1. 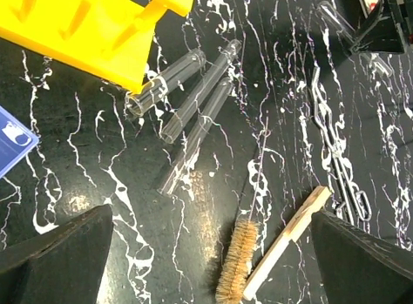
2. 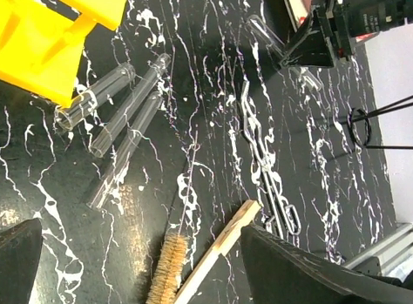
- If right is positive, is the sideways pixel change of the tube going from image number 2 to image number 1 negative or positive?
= positive
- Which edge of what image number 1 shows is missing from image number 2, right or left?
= left
